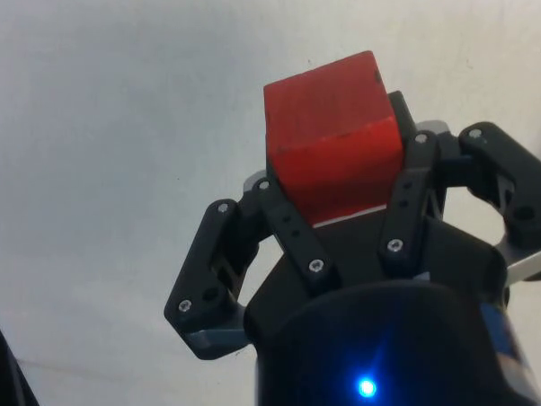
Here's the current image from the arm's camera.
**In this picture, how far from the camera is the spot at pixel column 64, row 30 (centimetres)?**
~34.4 centimetres

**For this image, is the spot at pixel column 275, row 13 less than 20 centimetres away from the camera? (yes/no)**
No

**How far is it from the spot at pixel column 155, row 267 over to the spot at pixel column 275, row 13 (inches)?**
~10.0 inches

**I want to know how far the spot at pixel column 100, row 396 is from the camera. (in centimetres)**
~63.0 centimetres

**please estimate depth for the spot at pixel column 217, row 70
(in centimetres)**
~36.7 centimetres

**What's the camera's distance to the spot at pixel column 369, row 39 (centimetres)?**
~35.9 centimetres

